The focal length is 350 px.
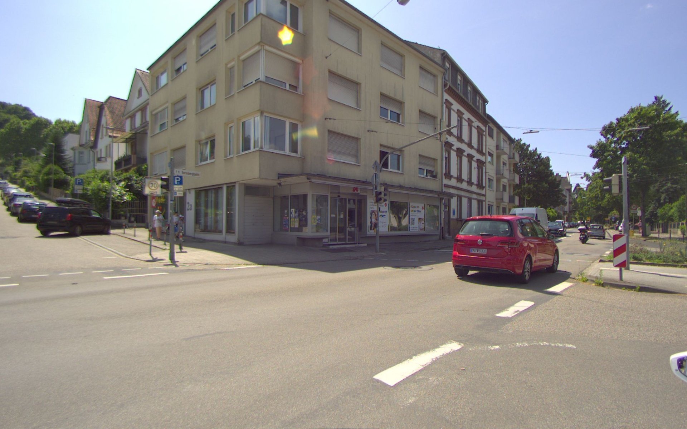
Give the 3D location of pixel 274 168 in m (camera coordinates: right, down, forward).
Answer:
(-3.33, -2.17, 16.38)

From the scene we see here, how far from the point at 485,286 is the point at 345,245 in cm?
1087

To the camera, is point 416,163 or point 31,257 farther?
point 416,163

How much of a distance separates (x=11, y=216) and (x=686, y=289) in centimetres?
3833

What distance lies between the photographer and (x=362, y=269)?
33.4ft

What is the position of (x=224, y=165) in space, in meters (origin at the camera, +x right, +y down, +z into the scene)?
(-6.15, -2.50, 17.85)

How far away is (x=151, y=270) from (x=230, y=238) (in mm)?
7915

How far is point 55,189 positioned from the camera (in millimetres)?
42046

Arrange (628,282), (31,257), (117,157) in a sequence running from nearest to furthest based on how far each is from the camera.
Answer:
(628,282) < (31,257) < (117,157)

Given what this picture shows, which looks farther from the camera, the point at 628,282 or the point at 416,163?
the point at 416,163

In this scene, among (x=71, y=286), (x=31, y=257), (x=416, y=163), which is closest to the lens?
(x=71, y=286)

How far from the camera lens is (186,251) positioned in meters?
14.0

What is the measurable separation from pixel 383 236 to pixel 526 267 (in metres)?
13.3

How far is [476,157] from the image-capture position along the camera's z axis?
3415 cm

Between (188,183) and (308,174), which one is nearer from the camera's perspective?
(308,174)

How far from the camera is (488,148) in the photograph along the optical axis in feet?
129

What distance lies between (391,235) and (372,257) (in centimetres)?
833

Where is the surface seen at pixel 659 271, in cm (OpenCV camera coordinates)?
(895, 150, 1005)

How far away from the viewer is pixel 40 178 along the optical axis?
46.8 metres

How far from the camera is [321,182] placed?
56.5 ft

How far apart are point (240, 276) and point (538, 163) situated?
59226 mm

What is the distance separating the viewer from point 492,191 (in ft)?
133

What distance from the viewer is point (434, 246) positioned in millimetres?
20283
